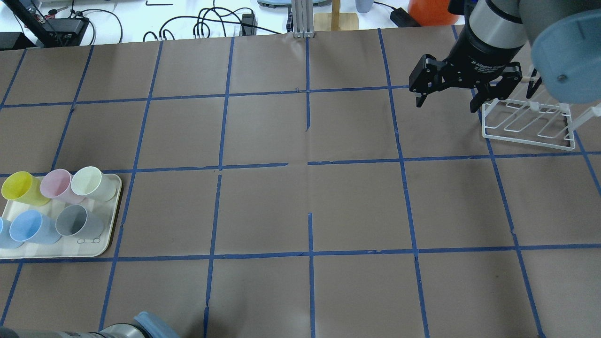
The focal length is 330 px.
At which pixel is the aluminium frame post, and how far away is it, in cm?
(302, 10), 97.1 cm
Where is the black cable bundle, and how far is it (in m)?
(245, 19), 1.215 m
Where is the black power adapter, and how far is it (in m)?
(402, 19), 1.154 m
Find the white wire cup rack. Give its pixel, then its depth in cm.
(554, 126), 88.7 cm
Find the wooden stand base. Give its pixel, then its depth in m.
(336, 20), 1.144 m
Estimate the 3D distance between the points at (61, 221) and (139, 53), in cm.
60.0
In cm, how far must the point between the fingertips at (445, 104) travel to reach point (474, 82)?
9.1
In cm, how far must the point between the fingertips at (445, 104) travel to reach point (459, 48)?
14.8
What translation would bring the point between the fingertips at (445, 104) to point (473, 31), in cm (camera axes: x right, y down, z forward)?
-3.7, -5.8, -16.5
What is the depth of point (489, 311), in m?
0.717
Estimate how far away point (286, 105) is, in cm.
96.5
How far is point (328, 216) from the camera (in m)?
0.822
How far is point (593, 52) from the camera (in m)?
0.244
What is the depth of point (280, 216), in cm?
82.8
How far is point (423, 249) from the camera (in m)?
0.775
